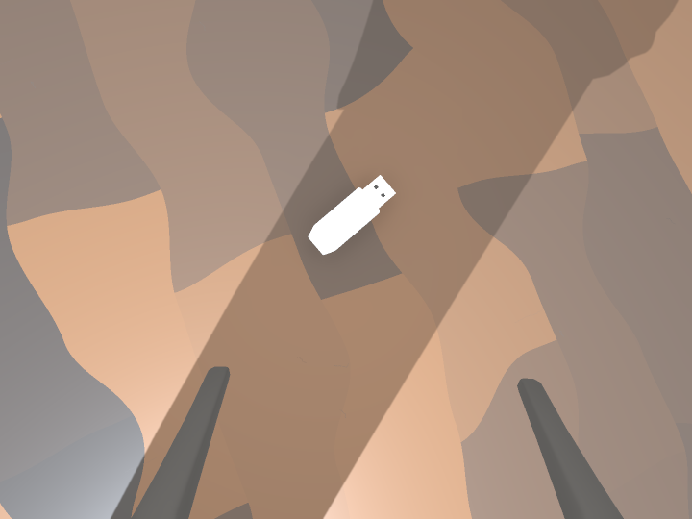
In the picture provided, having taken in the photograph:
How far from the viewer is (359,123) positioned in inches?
8.00

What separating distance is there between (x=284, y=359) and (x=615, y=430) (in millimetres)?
174

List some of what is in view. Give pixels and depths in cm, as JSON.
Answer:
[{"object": "plug", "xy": [350, 215], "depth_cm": 19.4}]

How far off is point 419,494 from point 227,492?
95 mm

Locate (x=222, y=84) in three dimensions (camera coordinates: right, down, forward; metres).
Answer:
(-0.062, -0.087, 0.200)

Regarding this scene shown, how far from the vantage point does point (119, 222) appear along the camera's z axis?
0.196 m

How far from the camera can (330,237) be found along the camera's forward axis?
0.633ft

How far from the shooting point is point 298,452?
19.8cm

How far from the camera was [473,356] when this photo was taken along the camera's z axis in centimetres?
20.4

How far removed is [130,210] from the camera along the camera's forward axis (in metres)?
0.196

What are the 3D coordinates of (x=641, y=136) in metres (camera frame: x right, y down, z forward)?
(0.156, -0.065, 0.211)

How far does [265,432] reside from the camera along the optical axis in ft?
0.647

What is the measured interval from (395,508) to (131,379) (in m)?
0.145

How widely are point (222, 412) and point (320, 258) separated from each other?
3.53 inches

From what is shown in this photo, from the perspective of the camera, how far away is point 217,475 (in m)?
0.196
